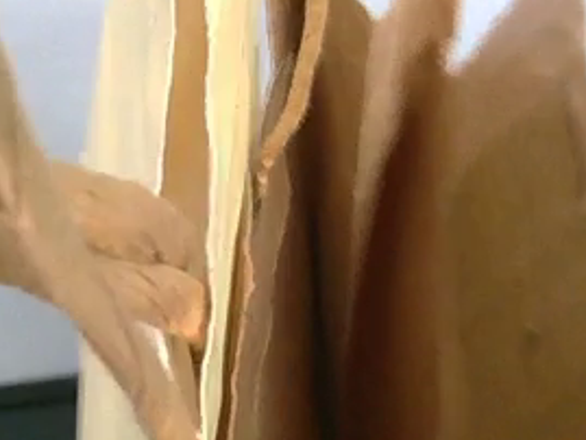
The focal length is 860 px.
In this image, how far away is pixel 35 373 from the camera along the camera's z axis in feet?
2.208

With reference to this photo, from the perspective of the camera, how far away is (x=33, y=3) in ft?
1.510

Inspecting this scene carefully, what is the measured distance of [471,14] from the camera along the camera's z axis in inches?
20.32

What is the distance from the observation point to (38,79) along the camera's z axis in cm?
49.2
